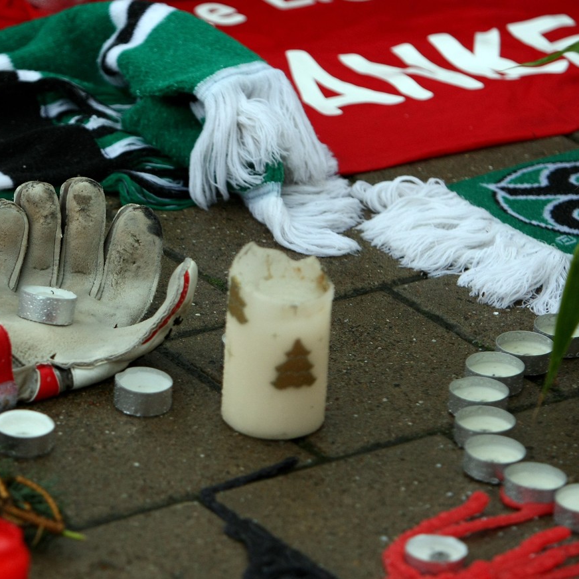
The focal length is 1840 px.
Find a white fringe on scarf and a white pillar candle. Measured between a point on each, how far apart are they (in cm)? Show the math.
White fringe on scarf: at (463, 244), depth ≈ 140.5 cm
White pillar candle: at (277, 344), depth ≈ 110.9 cm
Difference in the image plane ≈ 18.3 cm
Depth difference = 140.5 − 110.9 = 29.6 cm
Straight-line distance = √(difference in the image plane² + depth difference²) = √(18.3² + 29.6²) = 34.8 cm
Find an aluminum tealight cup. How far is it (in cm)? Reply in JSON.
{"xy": [477, 392], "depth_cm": 118.3}
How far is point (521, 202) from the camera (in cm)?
149.2
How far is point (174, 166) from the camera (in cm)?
150.2
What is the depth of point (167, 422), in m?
1.167
